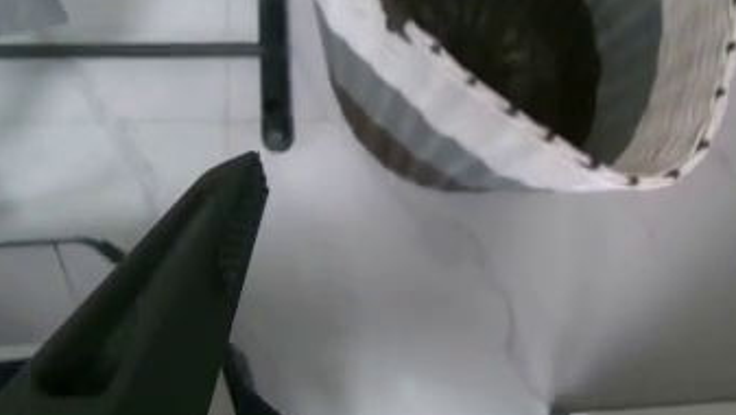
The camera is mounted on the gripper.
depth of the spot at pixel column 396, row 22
Approximately 53.1 cm

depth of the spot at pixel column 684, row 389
Approximately 93.9 cm

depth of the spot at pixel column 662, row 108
Approximately 62.6 cm

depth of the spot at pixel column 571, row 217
Approximately 97.6 cm

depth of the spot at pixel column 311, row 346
Approximately 93.3 cm

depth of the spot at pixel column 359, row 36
Approximately 62.6 cm

